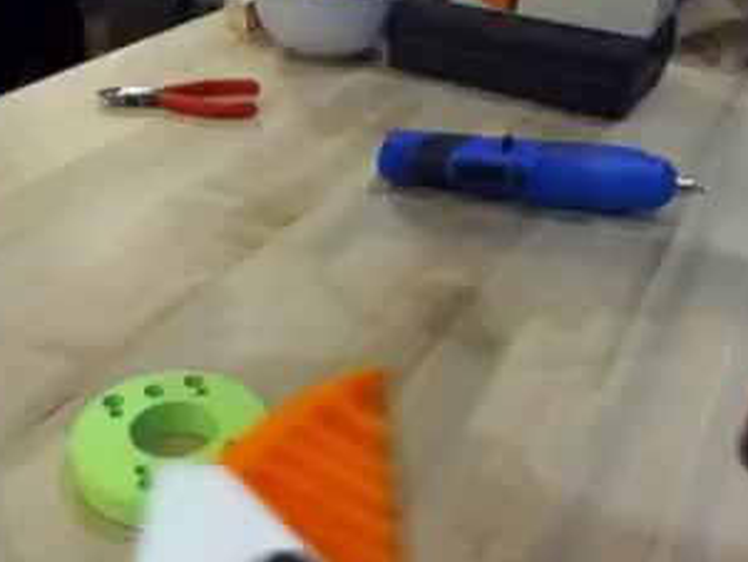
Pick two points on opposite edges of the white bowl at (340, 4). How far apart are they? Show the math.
Physical span ≈ 12.8 cm
Endpoints: (254, 4), (393, 4)
Apparent span = 393 - 254 = 139 px
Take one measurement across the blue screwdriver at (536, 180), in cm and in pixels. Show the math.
Physical span ≈ 4.3 cm
Endpoints: (533, 205), (541, 141)
Apparent span = sqrt((541 - 533)^2 + (205 - 141)^2) = 64 px
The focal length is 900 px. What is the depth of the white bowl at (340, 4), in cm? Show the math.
Depth = focal length * physical span / apparent span = 900 * 12.8 / 139 = 82.9 cm
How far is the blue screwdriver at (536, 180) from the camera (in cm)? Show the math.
Depth = focal length * physical span / apparent span = 900 * 4.3 / 64 = 60.5 cm
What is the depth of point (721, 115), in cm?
80.2
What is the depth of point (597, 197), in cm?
61.4
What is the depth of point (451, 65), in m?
0.826
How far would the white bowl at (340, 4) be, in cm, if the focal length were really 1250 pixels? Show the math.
Depth = focal length * physical span / apparent span = 1250 * 12.8 / 139 = 115.1 cm
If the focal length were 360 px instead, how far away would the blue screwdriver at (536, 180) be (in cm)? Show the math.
Depth = focal length * physical span / apparent span = 360 * 4.3 / 64 = 24.2 cm
